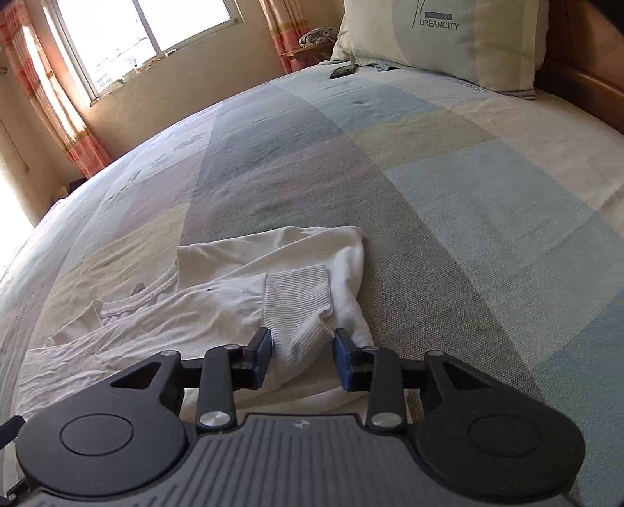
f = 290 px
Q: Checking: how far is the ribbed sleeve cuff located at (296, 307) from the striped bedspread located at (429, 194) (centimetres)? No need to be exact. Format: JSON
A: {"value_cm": 16}
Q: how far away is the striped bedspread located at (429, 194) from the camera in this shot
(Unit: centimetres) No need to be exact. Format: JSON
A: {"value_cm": 24}
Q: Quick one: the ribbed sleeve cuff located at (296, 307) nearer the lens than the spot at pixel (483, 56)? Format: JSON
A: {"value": true}
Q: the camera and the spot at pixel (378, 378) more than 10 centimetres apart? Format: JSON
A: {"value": false}
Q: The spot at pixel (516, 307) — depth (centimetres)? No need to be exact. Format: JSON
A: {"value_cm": 15}
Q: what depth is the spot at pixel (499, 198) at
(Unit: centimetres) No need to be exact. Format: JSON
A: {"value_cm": 21}
